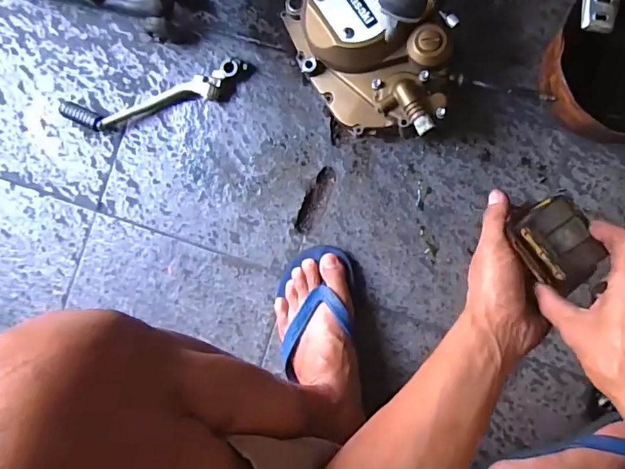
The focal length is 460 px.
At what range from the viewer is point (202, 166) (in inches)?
26.06

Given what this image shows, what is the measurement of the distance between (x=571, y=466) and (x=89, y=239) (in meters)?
0.684

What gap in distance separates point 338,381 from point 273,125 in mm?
346

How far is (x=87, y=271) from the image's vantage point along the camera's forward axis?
2.291 feet

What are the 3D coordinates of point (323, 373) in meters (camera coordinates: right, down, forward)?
(0.015, 0.159, 0.553)

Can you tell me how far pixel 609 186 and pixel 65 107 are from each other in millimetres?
762

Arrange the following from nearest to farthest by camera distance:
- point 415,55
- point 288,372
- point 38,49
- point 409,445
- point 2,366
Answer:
point 2,366 < point 409,445 < point 415,55 < point 288,372 < point 38,49

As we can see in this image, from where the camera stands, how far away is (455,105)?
593 millimetres

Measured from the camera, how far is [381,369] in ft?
2.026

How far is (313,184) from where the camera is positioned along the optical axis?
0.640 m

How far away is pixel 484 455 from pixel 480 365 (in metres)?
0.310

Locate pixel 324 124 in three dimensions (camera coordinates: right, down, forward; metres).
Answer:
(0.018, -0.155, 0.633)

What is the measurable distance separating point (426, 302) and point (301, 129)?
29.0cm

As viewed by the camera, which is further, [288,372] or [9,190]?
[9,190]

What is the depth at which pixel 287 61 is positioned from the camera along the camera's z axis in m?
0.640

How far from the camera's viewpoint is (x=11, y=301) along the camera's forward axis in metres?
0.724

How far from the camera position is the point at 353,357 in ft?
1.874

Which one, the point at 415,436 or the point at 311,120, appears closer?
the point at 415,436

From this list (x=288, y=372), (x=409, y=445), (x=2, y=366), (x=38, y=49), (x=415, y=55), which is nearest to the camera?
(x=2, y=366)

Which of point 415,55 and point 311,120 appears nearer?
point 415,55

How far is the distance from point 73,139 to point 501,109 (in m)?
0.608

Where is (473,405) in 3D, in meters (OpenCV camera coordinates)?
(0.125, 0.130, 0.358)

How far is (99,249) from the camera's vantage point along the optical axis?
2.276ft
